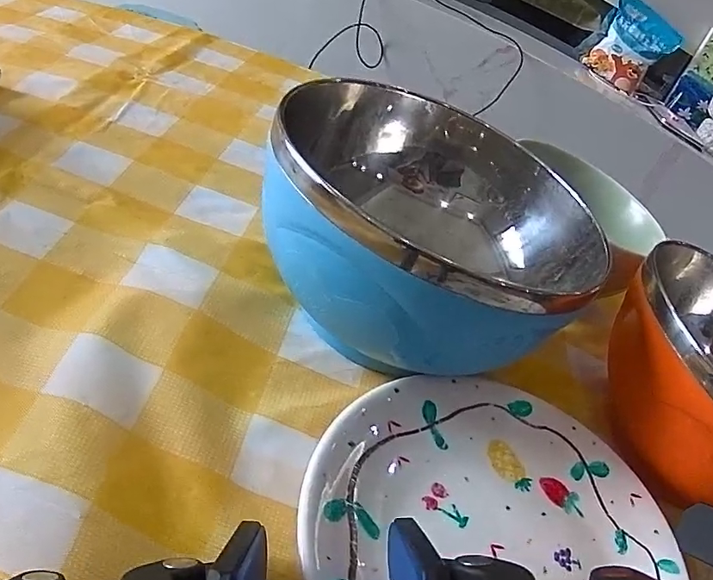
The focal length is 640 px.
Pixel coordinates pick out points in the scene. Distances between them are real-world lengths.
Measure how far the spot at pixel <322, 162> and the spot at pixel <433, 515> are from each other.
Best guess: 12.5 cm.
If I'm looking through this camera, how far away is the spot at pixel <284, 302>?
Approximately 23.8 cm.
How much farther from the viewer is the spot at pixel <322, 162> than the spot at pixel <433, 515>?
About 4.2 cm further away.
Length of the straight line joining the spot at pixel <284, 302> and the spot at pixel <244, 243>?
Approximately 3.4 cm.
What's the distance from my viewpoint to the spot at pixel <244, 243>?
I'd estimate 25.5 cm.
